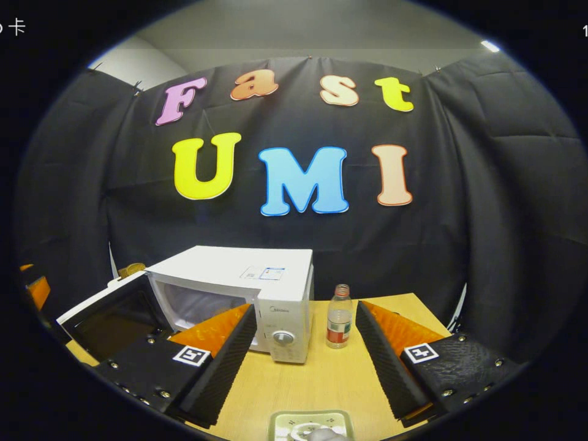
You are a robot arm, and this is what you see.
So how far away from us is point x=316, y=343 in this picture (centimeters)? Answer in JSON.
Answer: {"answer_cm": 43.0}
Depth of point x=277, y=191 from the viewer (centimeters)? Answer in JSON.
Answer: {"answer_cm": 75.3}
Tell me how far into the scene point x=157, y=192 sits, measured from the camera. [centimeters] Answer in JSON.
Answer: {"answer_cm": 72.5}
what's the real distance point x=277, y=191 to point x=154, y=206
[centimeters] Answer in JSON.
Answer: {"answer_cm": 57.1}
